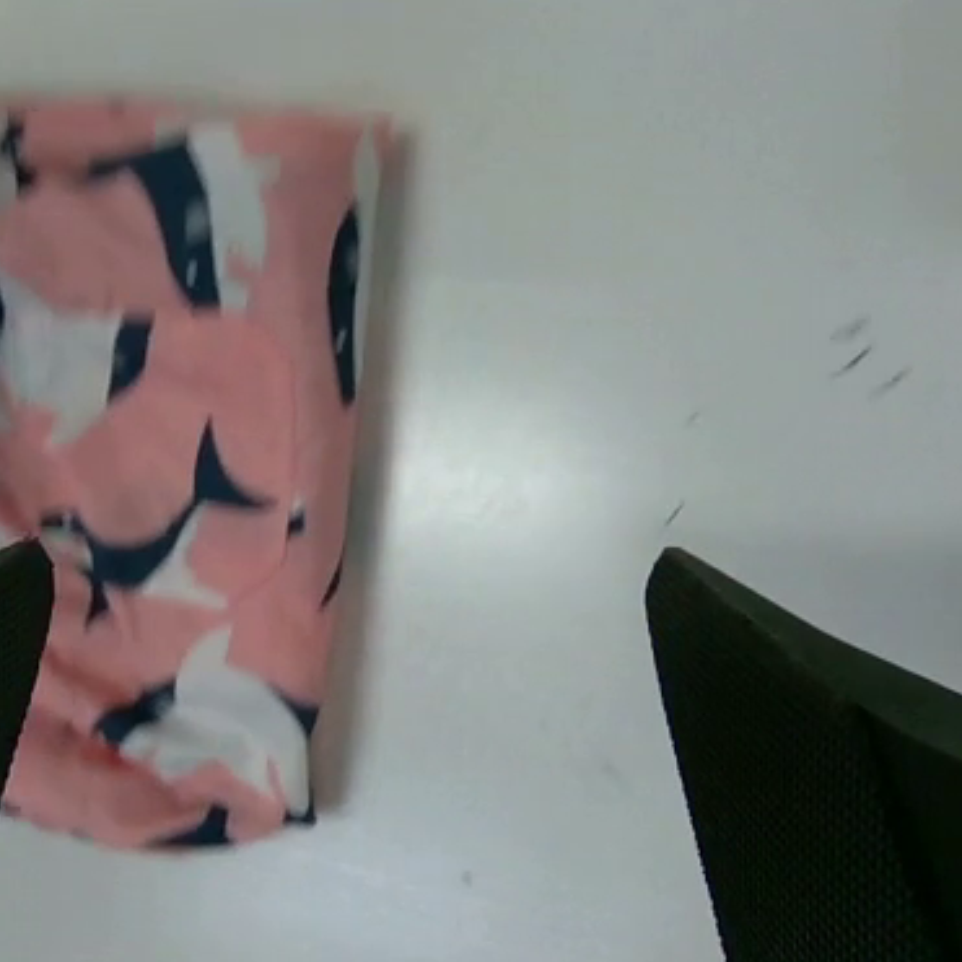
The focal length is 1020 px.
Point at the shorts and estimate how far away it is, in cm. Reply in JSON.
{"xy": [117, 447], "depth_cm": 41.5}
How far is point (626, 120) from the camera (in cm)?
38.1
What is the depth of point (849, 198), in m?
0.352
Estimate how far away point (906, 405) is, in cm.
34.3
